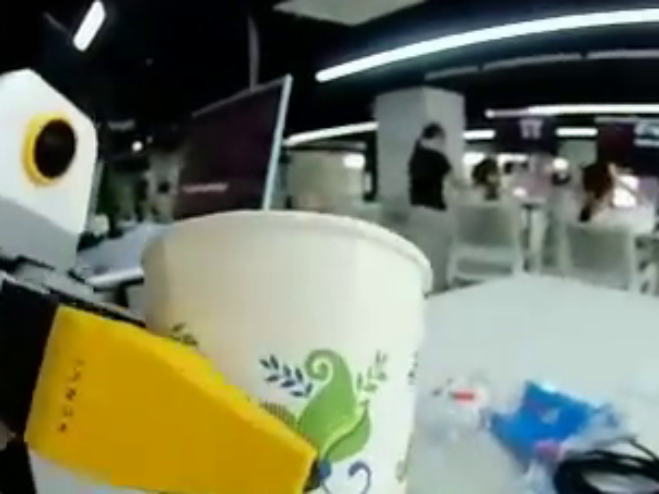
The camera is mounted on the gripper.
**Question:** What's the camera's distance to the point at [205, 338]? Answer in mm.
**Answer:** Roughly 78mm from the viewpoint.

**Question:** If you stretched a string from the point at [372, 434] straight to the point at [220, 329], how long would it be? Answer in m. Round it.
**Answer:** Roughly 0.03m.

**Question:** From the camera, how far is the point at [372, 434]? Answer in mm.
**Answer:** About 80mm from the camera.

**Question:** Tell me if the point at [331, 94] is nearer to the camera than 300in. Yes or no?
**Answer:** Yes.

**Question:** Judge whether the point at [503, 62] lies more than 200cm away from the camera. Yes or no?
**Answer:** Yes.

